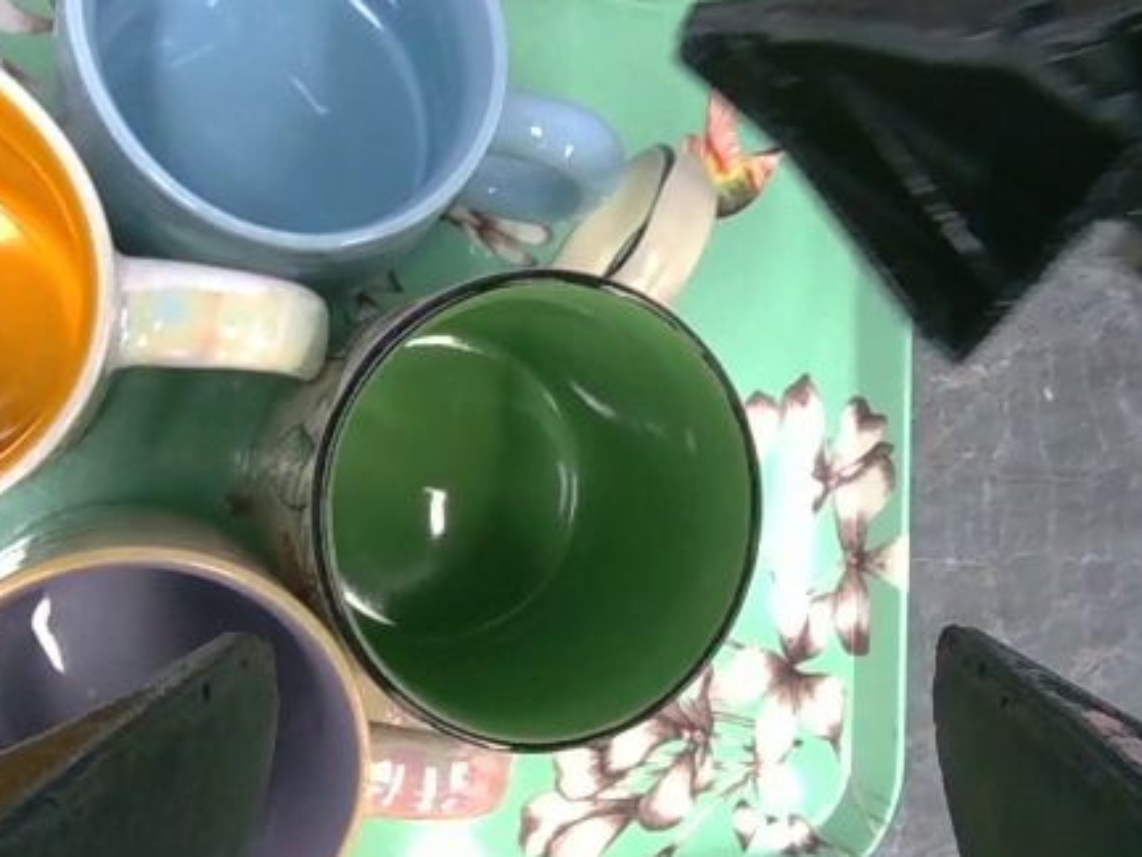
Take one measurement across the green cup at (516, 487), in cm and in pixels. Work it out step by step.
Actual size: about 10.4 cm
Edges: (375, 321), (684, 683)
Size in pixels = sqrt((684 - 375)^2 + (683 - 321)^2) = 476 px
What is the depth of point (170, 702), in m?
0.11
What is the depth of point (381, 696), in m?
0.24
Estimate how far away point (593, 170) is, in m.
0.28
